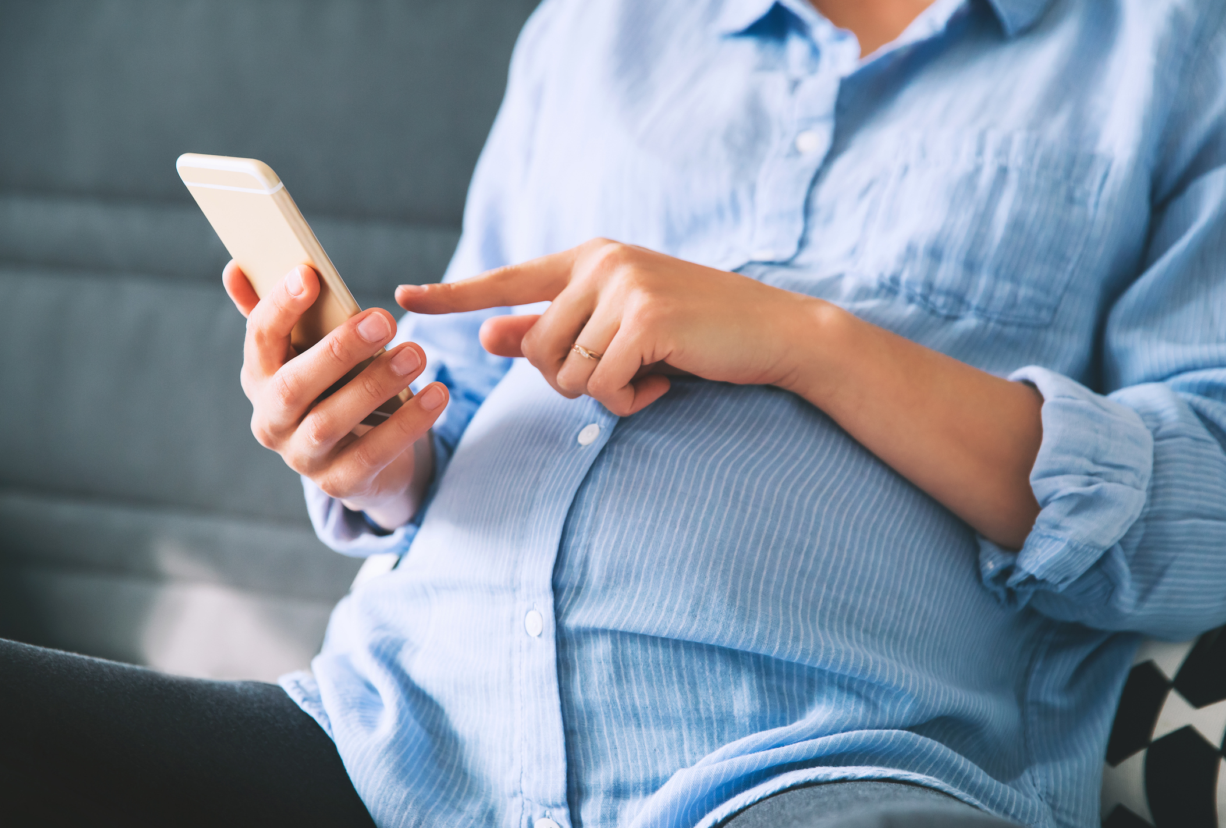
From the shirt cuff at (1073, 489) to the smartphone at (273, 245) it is 35 cm.
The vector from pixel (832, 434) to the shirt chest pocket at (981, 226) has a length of 13 cm.
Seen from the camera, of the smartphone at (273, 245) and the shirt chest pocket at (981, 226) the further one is the shirt chest pocket.
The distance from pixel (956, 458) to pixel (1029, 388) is 5 cm.
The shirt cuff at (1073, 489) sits 44 cm from the camera.
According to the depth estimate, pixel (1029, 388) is 48 cm from the camera.
